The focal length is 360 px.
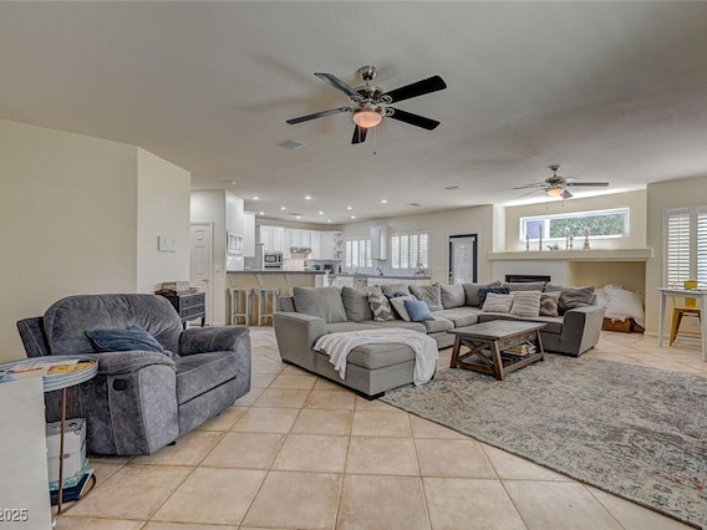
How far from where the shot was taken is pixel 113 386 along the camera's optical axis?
2.04 meters

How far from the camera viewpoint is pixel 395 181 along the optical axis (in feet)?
19.5

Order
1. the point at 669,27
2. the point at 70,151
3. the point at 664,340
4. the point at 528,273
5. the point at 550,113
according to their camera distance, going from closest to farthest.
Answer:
the point at 669,27, the point at 550,113, the point at 70,151, the point at 664,340, the point at 528,273

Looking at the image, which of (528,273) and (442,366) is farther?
(528,273)

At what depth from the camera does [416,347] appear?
11.2 ft

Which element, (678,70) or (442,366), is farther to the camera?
(442,366)

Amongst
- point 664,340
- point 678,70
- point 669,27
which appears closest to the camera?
point 669,27

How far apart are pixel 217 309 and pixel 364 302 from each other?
3457mm

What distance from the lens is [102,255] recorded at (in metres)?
4.13

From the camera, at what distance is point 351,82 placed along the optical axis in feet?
8.89

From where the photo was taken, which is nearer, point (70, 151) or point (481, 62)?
point (481, 62)

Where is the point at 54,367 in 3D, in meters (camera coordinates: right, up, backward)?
(-1.49, -0.51, -1.80)

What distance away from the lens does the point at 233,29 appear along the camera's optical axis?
2.10 m

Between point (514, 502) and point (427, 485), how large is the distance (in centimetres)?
42

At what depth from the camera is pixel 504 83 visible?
8.96 ft

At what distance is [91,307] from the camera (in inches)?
100

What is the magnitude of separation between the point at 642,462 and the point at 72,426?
10.5ft

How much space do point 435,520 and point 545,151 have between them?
13.7 ft

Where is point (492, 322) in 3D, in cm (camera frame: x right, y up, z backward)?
(171, -71, -440)

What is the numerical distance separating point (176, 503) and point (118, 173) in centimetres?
381

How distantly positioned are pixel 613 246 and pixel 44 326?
27.7 ft

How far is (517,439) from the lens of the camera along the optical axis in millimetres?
2371

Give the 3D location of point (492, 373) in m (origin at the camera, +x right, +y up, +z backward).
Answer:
(1.44, -1.13, -3.70)
